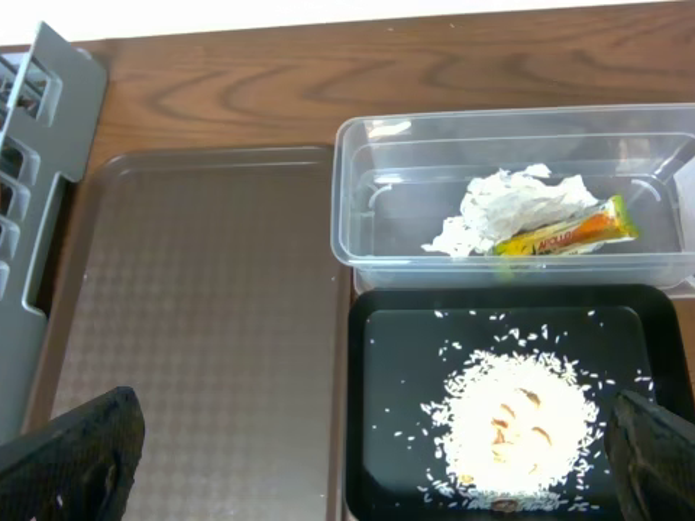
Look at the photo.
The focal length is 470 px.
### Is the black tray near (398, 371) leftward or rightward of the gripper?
right

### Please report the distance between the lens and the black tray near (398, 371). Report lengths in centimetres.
42.1

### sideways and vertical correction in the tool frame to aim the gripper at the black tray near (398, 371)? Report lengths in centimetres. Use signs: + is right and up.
2.6, -19.6

